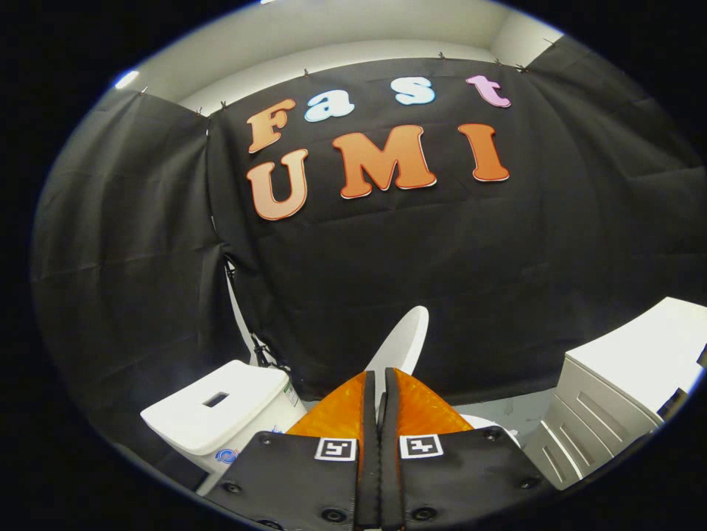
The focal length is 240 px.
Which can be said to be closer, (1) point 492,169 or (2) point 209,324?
(1) point 492,169

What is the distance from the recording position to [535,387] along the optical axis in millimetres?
859

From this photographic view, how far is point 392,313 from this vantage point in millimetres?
1024

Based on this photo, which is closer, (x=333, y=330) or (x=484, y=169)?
(x=484, y=169)

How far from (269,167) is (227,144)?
1.617 feet

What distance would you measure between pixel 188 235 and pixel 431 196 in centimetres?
126.5

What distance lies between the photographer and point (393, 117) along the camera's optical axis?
33.50 inches

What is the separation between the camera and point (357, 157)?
932 mm

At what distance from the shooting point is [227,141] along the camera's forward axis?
45.40 inches

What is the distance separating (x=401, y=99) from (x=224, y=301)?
1581mm

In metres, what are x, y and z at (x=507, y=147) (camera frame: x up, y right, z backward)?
(0.598, 0.649, -0.740)

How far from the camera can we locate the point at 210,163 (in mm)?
1184

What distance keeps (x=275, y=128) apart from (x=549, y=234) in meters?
1.489

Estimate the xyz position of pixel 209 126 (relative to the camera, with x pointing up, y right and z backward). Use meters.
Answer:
(1.138, -1.083, -1.155)

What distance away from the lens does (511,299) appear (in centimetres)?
85.7

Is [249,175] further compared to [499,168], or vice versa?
[249,175]

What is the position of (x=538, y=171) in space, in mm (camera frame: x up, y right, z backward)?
(486, 794, -717)

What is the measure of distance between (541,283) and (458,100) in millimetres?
1045

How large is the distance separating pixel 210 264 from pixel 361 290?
0.922 meters

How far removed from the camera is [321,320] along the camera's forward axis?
115.2 cm

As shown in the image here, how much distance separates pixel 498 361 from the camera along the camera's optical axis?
2.995 feet
